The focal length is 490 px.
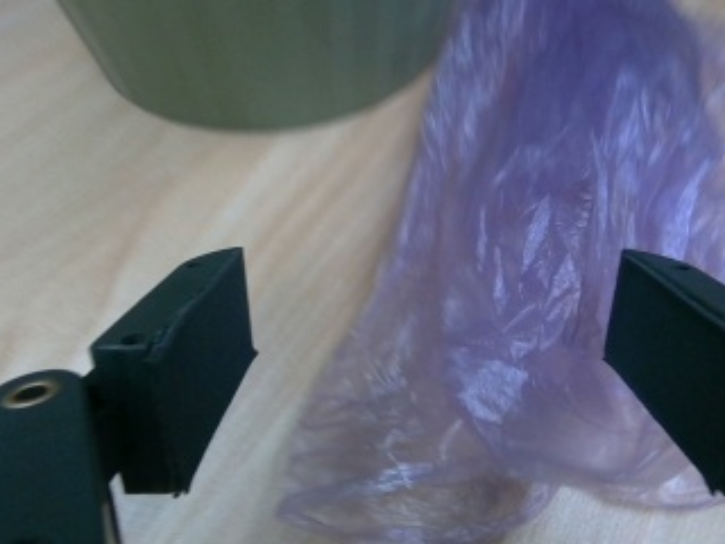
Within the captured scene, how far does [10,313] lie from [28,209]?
0.136ft

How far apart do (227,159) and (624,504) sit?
167 millimetres

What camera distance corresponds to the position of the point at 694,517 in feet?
0.381

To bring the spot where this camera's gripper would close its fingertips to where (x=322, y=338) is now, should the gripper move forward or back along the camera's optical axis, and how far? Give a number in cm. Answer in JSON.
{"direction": "forward", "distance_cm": 3.4}

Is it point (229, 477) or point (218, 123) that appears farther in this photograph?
point (218, 123)

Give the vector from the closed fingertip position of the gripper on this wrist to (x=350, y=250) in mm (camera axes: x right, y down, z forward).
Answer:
(-20, -15, 50)

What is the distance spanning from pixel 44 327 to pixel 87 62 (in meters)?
0.130

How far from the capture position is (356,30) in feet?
0.554

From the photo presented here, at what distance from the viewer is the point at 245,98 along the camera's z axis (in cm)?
18.1

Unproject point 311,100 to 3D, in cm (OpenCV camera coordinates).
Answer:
(-1.9, -6.4, 18.5)

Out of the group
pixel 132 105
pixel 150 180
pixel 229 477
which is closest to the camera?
pixel 229 477

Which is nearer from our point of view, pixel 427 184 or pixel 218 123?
pixel 427 184

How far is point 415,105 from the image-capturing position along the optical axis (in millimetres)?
201

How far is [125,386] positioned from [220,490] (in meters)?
0.072

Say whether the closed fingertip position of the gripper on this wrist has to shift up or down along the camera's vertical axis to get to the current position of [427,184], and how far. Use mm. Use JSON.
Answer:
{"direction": "up", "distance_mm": 37}

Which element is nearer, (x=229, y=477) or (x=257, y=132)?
(x=229, y=477)

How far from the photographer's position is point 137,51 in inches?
6.83

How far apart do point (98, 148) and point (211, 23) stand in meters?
0.069

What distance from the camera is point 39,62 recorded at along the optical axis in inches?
8.64

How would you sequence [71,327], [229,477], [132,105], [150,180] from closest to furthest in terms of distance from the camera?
[229,477]
[71,327]
[150,180]
[132,105]

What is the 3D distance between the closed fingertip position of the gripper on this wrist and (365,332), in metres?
0.039

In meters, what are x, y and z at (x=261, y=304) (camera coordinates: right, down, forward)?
(-0.031, 0.010, 0.153)

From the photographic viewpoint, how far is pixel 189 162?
0.186 meters

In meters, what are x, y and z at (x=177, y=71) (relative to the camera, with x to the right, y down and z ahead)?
(-0.064, -0.070, 0.175)

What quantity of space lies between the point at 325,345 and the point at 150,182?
9.2cm

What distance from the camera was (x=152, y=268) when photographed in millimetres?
161

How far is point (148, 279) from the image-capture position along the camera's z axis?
159 mm
